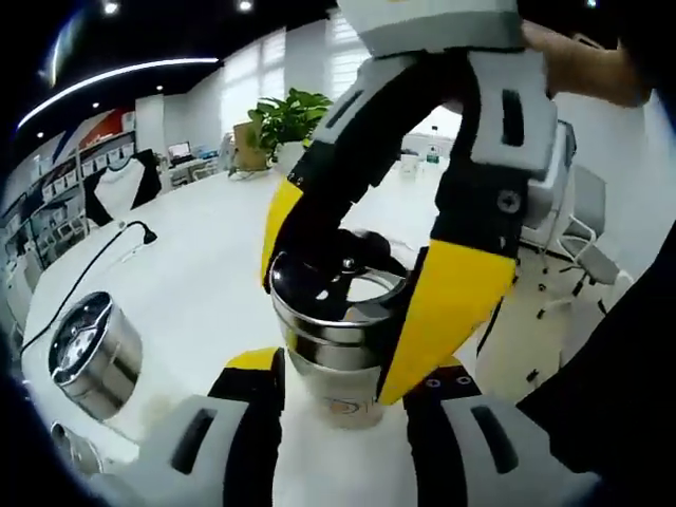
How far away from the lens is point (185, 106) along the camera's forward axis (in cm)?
315.8

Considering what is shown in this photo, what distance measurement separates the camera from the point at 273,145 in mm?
792

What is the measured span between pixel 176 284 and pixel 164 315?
61mm

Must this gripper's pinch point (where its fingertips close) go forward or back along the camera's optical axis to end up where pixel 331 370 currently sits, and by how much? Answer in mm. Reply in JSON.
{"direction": "back", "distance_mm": 53}

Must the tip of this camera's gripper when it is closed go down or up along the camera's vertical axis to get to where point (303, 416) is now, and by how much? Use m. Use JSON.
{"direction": "down", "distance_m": 0.067}

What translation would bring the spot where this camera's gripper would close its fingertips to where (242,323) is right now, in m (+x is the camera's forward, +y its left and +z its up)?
(0.075, 0.101, -0.022)

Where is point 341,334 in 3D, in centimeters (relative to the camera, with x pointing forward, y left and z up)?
(6.1, 0.1, -2.4)

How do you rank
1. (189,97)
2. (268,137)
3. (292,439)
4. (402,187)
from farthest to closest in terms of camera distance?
(189,97) → (268,137) → (402,187) → (292,439)

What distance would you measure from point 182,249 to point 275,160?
829 mm

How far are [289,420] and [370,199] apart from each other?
0.495 m

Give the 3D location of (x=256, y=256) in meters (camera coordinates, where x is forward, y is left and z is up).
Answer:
(0.309, 0.132, -0.006)

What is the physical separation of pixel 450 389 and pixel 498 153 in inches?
3.16

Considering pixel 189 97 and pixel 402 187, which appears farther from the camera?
pixel 189 97

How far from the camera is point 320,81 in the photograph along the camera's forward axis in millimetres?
2103

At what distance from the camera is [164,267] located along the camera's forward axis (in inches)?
10.84

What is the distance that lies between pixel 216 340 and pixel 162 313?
0.101 metres

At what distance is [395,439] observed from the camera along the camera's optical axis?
0.352 feet

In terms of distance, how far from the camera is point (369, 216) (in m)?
0.437

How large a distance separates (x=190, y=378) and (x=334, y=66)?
2909 mm

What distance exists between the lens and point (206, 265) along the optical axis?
286 mm

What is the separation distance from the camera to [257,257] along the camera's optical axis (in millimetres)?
307

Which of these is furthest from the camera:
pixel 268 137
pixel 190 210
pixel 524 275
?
pixel 524 275

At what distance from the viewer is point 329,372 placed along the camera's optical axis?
7.2cm

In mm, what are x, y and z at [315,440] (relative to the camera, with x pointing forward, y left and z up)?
(108, 20, -127)

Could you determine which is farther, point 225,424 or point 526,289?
point 526,289

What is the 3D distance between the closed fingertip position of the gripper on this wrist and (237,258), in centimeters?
24.3
